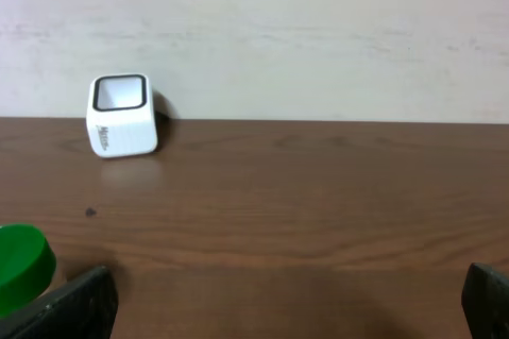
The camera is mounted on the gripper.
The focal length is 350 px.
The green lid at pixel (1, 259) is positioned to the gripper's left.
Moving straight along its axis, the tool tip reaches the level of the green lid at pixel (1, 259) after 9.5 centimeters.
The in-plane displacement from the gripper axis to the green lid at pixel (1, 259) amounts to 17.5 centimeters to the left and 6.5 centimeters down.
